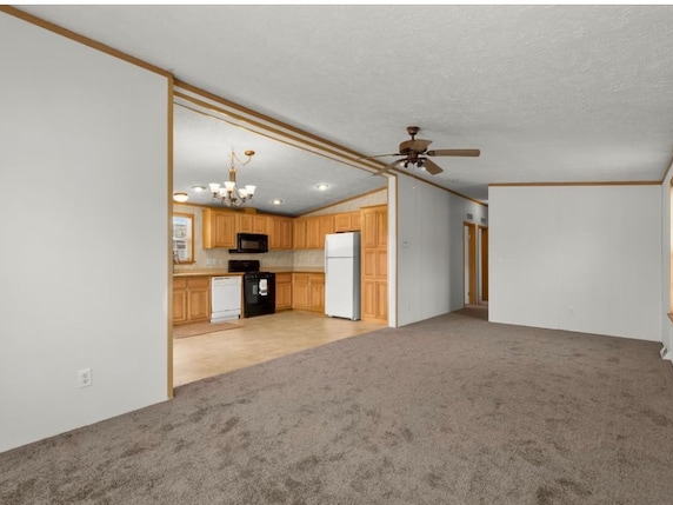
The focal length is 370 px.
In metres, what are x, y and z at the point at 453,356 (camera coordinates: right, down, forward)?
(1.37, 1.21, 4.32)

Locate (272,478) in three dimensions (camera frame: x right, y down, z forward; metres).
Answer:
(-0.33, 1.17, 1.92)

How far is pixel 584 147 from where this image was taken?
13.8 feet

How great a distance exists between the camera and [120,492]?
1794 mm

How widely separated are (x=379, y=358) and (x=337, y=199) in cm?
447

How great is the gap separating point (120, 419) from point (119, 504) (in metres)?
1.01

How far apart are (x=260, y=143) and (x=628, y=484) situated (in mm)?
4655

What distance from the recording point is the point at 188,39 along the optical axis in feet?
7.96

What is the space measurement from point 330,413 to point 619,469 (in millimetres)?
1743

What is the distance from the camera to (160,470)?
199cm

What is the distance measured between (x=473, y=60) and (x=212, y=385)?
3.31m

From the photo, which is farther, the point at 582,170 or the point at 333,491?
the point at 582,170

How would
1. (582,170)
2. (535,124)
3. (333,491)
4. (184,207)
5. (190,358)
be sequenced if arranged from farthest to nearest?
1. (184,207)
2. (582,170)
3. (190,358)
4. (535,124)
5. (333,491)

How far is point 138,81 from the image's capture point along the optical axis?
9.07ft

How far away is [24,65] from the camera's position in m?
2.24

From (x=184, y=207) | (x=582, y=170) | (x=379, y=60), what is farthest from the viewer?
(x=184, y=207)

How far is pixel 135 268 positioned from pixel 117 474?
1.35 meters

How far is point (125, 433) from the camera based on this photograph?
238 cm

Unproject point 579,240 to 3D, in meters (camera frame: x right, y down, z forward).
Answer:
(3.85, -0.19, 5.86)

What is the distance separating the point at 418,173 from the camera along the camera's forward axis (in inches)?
249

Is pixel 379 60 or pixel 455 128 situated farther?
pixel 455 128

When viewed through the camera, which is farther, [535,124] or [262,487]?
[535,124]

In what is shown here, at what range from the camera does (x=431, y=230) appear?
23.0 ft
